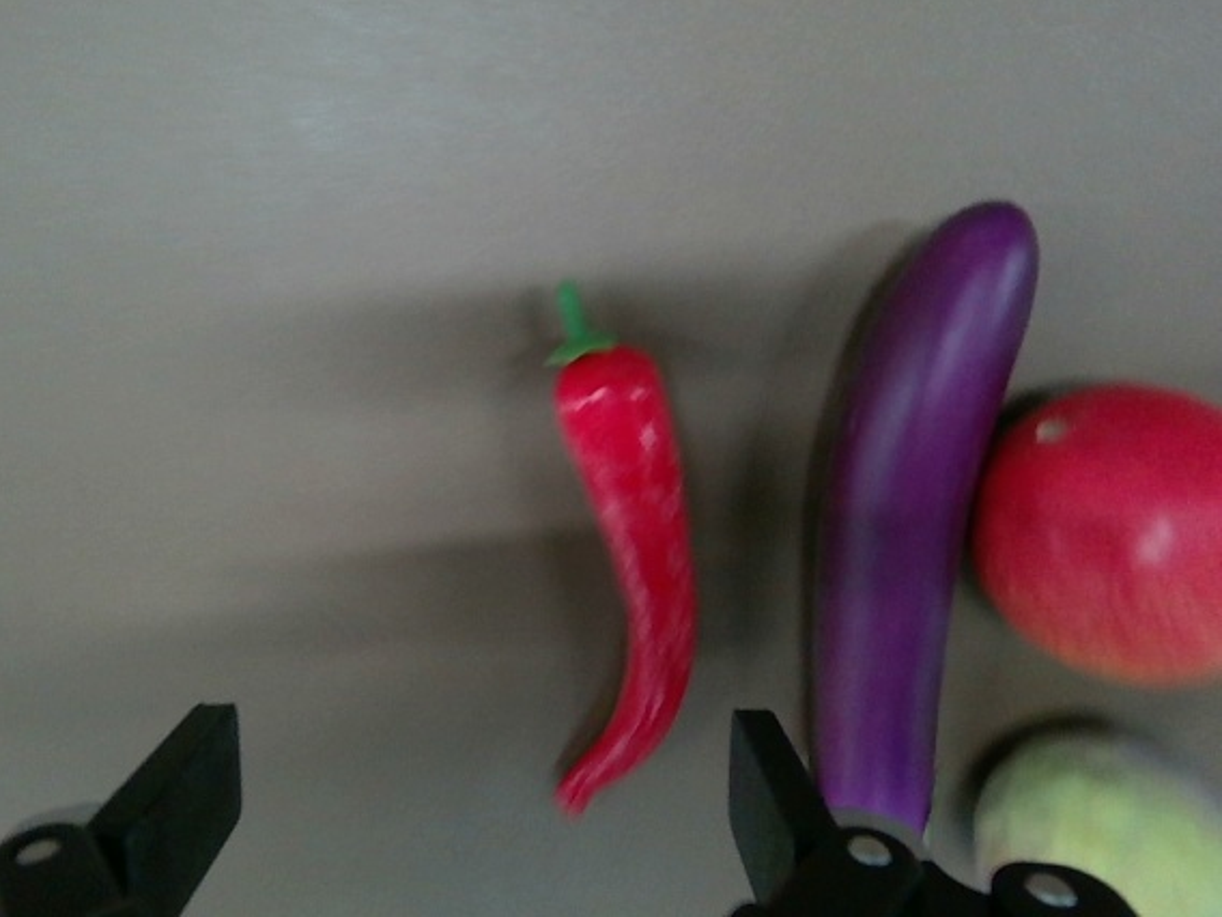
Prompt: In the picture, is moving to the red fruit at <1100, 491> from the centre a move away from or towards the right edge?
Response: towards

Prompt: If you stood in front of the camera, facing it, which way, right or left, would you turn your head to look straight at the eggplant?
Response: left

